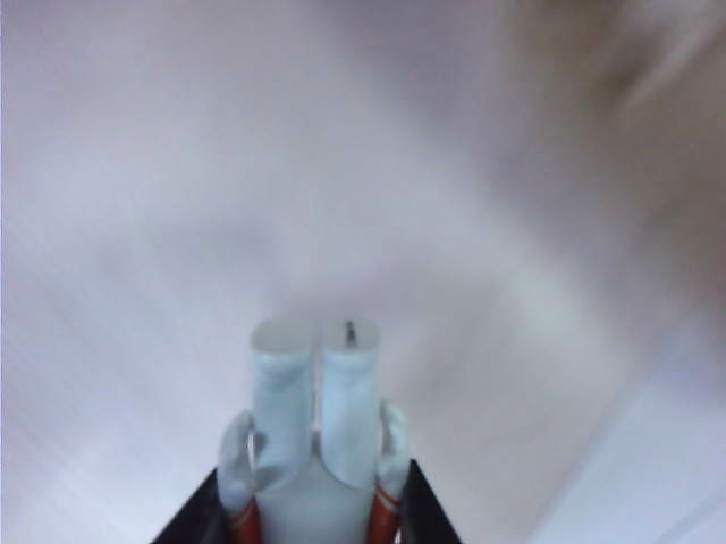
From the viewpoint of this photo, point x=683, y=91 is 12.6 centimetres away.
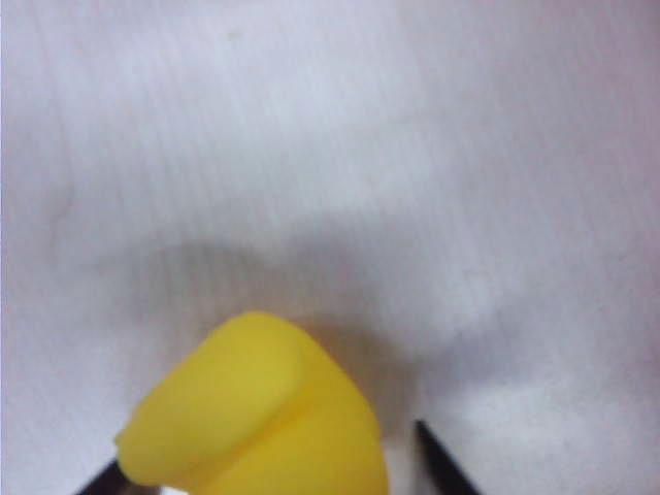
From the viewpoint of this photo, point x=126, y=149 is 10.4 centimetres away.
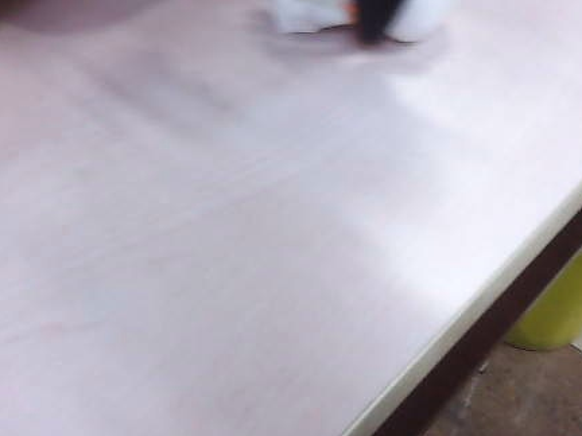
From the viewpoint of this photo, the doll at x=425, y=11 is 28.5 centimetres away.
